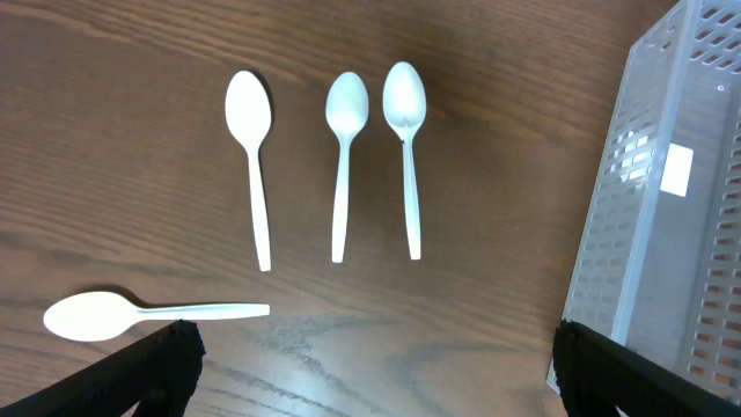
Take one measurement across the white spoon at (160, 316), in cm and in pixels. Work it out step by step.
Real size ≈ 16.7 cm
Endpoints: (44, 316), (255, 316)
Size in the image = 255 - 44 = 211 px
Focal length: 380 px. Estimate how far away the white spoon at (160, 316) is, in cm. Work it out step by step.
Depth = focal length × real size / size in the image = 380 × 16.7 / 211 = 30.1 cm
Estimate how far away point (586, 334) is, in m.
0.084
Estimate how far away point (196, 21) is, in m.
0.340
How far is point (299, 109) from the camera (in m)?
0.332
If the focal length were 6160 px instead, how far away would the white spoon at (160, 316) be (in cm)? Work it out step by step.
Depth = focal length × real size / size in the image = 6160 × 16.7 / 211 = 487.5 cm
